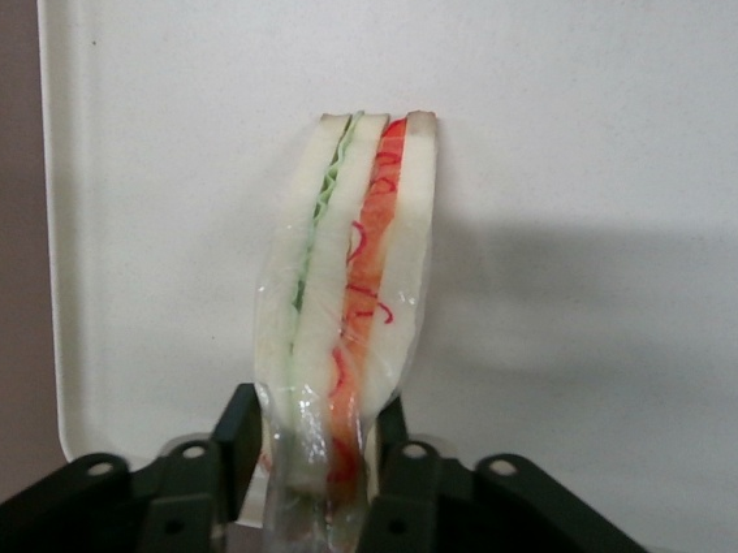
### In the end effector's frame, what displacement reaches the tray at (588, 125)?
100 mm right; 93 mm up; 42 mm forward

